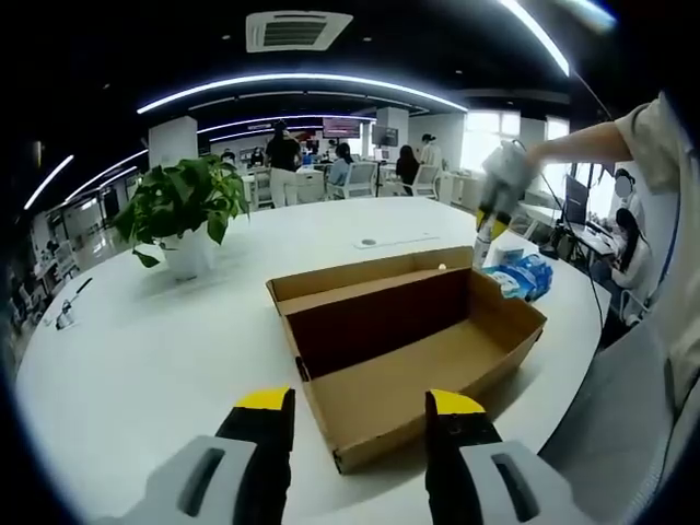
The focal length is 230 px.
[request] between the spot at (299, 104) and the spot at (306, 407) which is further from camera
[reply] The spot at (299, 104)
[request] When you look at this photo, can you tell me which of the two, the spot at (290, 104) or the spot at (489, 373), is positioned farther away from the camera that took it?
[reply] The spot at (290, 104)
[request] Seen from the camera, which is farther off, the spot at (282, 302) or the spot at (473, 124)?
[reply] The spot at (473, 124)
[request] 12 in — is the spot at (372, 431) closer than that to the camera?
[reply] Yep
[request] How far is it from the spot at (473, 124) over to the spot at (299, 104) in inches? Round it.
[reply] 165 in
